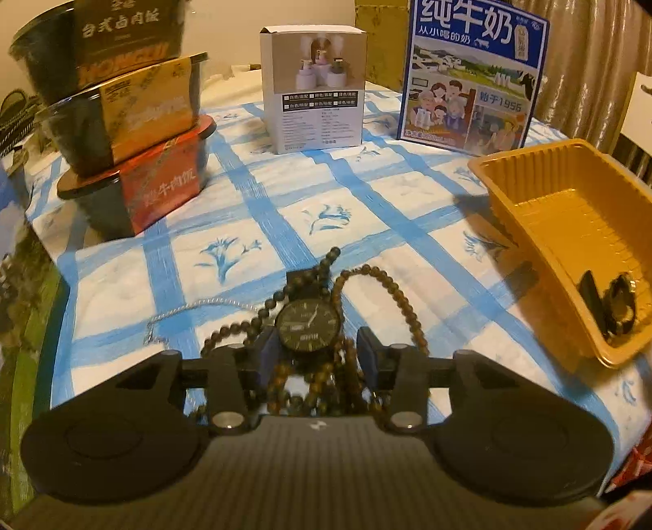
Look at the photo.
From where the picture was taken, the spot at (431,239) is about 0.29 meters away.
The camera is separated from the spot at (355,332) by 0.21 meters.
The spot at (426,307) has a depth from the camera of 0.23 meters.
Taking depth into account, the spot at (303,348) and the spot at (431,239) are 0.18 meters apart.
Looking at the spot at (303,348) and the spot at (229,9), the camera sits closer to the spot at (303,348).
